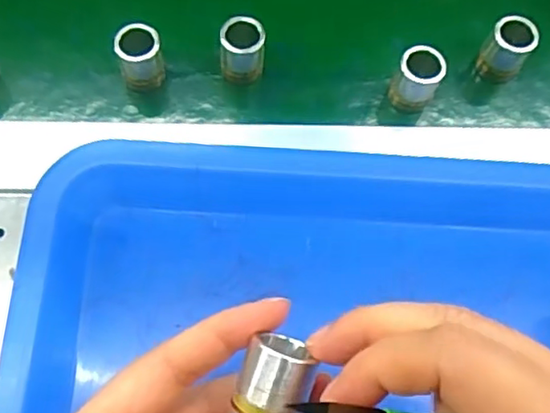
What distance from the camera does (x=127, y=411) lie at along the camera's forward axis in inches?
7.44

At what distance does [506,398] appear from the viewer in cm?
14.4

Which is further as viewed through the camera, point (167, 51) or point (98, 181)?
point (167, 51)

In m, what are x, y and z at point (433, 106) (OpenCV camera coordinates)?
(0.088, -0.055, 0.335)

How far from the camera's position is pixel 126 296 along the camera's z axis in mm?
279

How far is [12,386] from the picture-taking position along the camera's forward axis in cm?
23.9

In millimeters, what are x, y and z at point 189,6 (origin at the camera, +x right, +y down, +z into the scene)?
(-51, -119, 359)

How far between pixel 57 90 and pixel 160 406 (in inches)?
7.86

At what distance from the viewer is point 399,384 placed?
0.520ft

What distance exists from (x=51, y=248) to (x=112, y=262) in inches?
1.14

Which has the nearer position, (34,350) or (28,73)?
(34,350)

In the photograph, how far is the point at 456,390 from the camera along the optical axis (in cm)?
14.9

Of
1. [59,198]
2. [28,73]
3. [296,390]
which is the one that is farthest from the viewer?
[28,73]

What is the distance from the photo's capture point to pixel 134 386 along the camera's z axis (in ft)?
0.626

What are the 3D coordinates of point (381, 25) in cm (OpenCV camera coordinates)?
(6.8, -11.6, 38.8)

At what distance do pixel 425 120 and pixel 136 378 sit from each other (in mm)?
217

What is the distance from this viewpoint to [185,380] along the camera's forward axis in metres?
0.195

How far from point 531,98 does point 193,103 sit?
0.615 ft

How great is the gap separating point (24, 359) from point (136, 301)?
55mm

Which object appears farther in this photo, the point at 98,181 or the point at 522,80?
the point at 522,80

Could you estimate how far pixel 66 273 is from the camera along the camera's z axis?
0.265 m

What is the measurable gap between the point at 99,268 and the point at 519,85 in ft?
0.811

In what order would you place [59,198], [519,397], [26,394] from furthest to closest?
[59,198] > [26,394] > [519,397]
